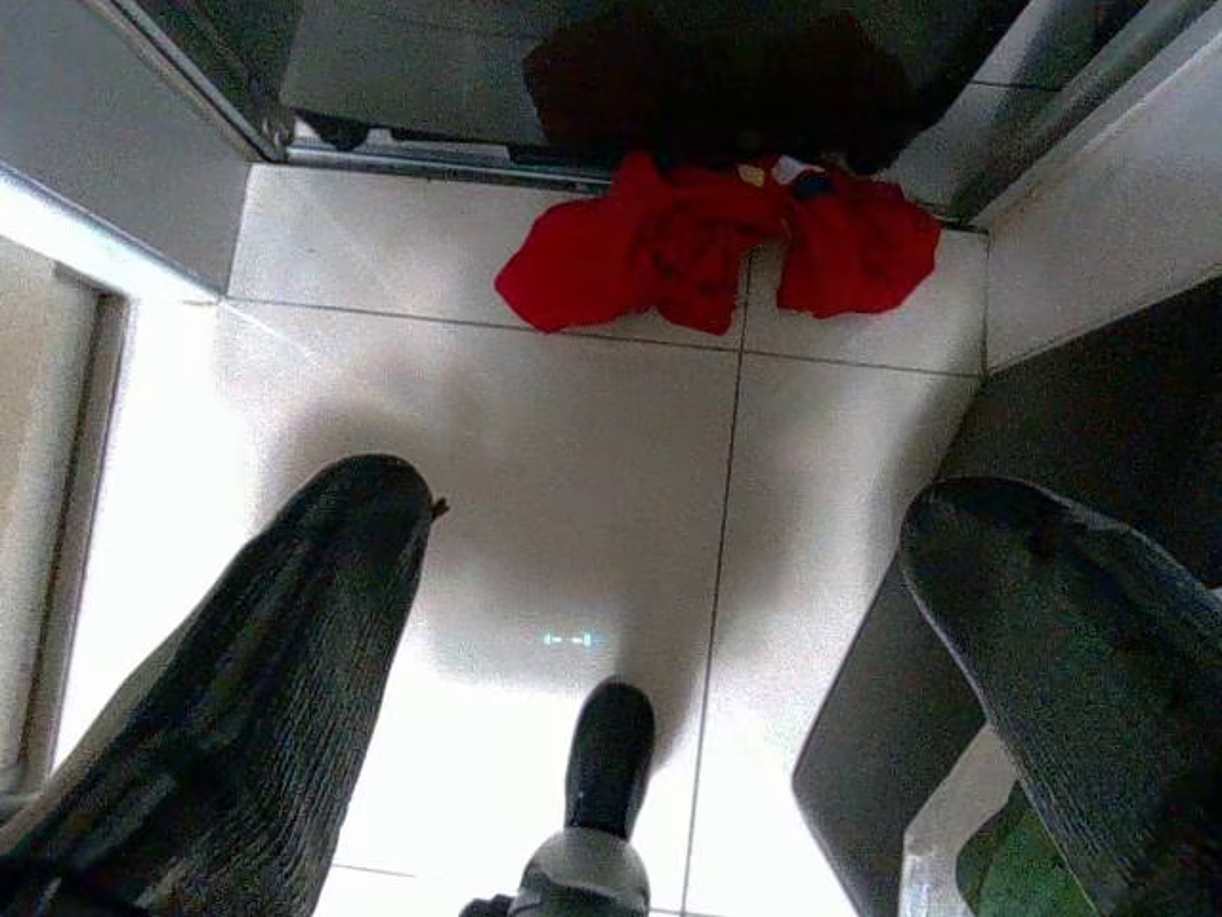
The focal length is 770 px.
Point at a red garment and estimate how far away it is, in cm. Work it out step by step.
Pixel: (663, 243)
Opposite edges: (528, 240), (935, 249)
Apparent size = √((935 − 528)² + (249 − 240)²) = 407 px
Physical size ≈ 35.2 cm
Distance from the camera = focal length × physical size ÷ apparent size = 770 × 35.2 ÷ 407 = 66.6 cm
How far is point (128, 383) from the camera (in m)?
0.705
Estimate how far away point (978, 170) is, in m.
0.680
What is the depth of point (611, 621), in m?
0.667
